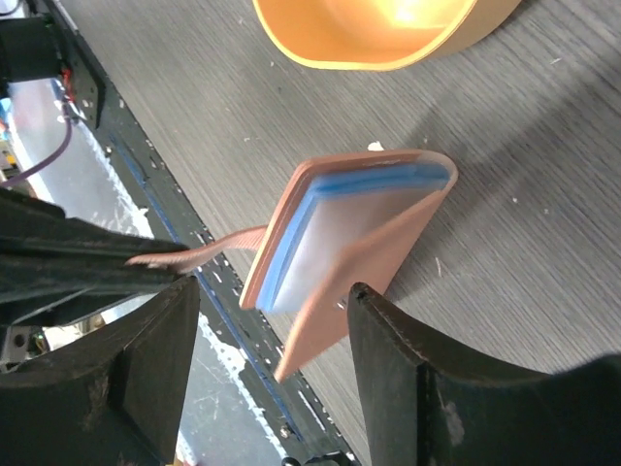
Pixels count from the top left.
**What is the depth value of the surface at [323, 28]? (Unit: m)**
0.181 metres

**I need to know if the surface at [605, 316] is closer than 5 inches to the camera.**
no

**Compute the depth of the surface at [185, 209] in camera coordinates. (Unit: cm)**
38.3 centimetres

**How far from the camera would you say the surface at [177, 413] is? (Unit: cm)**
11.6 centimetres

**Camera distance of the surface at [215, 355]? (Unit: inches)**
17.5 inches

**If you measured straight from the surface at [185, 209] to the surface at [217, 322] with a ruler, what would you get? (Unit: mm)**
117 millimetres

